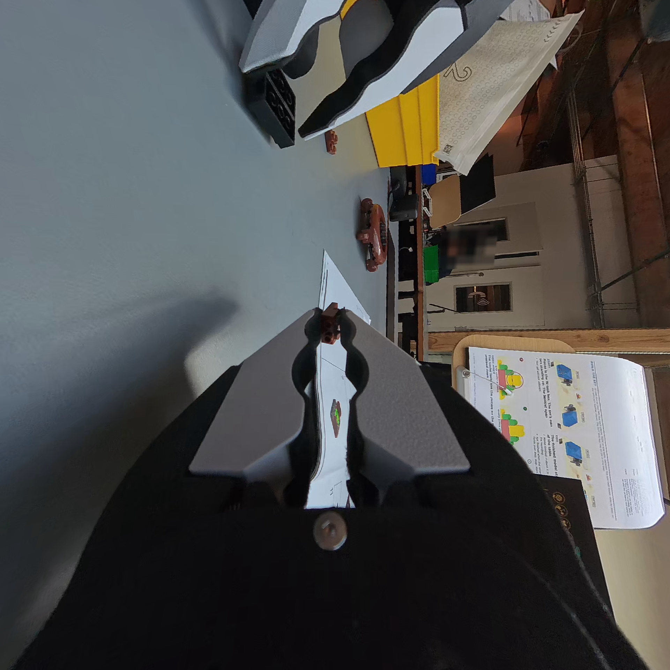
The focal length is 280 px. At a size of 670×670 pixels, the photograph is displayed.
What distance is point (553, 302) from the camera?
4141mm

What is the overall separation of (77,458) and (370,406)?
0.082 meters

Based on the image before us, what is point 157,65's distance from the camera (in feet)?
0.335

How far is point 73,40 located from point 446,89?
54.8 cm

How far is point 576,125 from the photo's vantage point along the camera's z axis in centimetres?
415.7

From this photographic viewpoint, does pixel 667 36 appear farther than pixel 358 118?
No

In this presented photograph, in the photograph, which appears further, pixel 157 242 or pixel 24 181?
pixel 157 242

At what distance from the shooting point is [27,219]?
0.225 feet

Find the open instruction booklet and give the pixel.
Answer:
[333, 417]

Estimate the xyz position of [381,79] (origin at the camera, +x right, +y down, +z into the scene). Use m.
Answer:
(0.026, -0.144, 0.158)

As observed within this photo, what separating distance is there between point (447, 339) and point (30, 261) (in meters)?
2.909

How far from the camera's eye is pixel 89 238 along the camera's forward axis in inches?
3.19

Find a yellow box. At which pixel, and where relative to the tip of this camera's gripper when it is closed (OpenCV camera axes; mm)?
(406, 127), offset (109, -300, 271)

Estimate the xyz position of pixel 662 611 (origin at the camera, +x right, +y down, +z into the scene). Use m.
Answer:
(3.340, 2.823, 2.870)

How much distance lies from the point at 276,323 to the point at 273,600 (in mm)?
143

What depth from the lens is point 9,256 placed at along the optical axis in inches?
2.59

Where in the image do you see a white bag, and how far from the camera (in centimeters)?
(496, 80), 43.2 centimeters

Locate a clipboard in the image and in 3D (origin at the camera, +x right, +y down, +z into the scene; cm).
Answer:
[565, 427], at (39.8, 16.0, 48.4)

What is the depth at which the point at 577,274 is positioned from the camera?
4091mm

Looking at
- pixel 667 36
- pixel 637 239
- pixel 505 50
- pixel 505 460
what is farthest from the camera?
pixel 637 239

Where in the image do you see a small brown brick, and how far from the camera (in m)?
(329, 324), 0.135 m

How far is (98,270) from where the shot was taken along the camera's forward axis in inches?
3.27

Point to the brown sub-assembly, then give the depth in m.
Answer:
[373, 233], 0.353 m
